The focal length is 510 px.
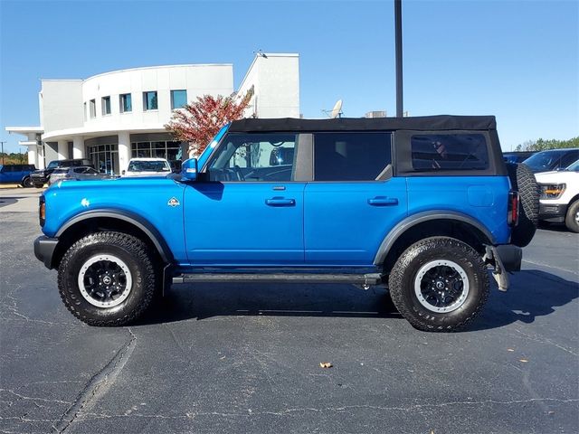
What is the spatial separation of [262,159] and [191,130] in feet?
81.5

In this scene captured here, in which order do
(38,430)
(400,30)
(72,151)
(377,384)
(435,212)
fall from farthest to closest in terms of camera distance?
(72,151) → (400,30) → (435,212) → (377,384) → (38,430)

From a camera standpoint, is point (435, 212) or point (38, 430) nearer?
point (38, 430)

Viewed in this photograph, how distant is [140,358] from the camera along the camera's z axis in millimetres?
4227

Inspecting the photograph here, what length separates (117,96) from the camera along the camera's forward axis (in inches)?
1561

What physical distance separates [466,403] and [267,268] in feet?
7.43

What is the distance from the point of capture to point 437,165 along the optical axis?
4977 mm

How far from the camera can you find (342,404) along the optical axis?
11.3ft

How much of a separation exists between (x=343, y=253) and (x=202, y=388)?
74.7 inches

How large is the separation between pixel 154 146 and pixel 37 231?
27.9m

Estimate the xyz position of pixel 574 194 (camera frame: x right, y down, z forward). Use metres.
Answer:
(6.34, -0.49, 11.27)

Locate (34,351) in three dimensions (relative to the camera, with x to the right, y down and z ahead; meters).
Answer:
(-2.22, 1.17, 4.40)

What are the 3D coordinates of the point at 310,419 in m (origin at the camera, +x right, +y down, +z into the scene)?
(0.14, 1.30, 3.25)

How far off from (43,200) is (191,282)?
1686 millimetres

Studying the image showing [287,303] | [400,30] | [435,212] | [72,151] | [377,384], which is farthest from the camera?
[72,151]

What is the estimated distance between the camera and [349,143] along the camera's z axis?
16.5ft

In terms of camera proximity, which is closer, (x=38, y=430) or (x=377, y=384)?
(x=38, y=430)

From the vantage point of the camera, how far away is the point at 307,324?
5156mm

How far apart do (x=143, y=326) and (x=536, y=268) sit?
5920mm

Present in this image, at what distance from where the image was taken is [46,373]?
394 cm

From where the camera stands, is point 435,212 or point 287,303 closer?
point 435,212

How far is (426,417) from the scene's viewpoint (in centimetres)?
328

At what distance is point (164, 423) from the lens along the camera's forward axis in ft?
10.5
